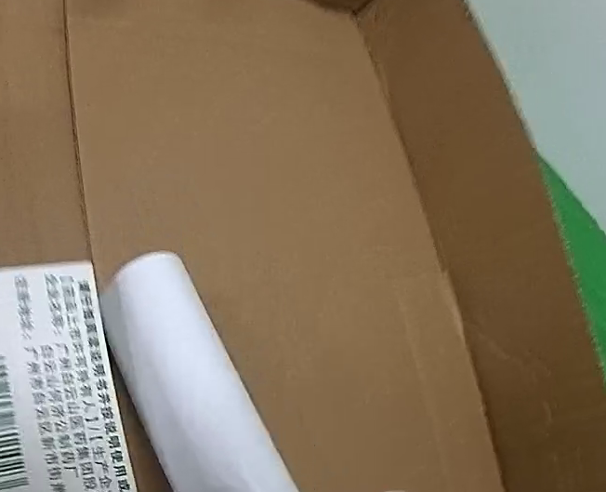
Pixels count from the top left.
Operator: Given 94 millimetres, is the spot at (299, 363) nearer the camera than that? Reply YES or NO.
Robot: NO.
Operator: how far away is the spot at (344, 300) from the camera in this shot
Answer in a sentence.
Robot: The spot at (344, 300) has a depth from the camera of 232 millimetres.
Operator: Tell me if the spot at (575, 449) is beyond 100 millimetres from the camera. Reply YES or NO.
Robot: YES.
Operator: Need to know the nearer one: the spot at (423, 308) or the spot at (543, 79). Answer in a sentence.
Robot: Weighing the spot at (423, 308) against the spot at (543, 79) for camera distance, the nearer is the spot at (423, 308).
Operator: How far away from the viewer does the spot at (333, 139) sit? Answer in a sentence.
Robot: Along the camera's viewing axis, the spot at (333, 139) is 267 millimetres out.
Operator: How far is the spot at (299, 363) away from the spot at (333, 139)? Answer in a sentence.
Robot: A string stretched from the spot at (299, 363) to the spot at (333, 139) would measure 111 millimetres.
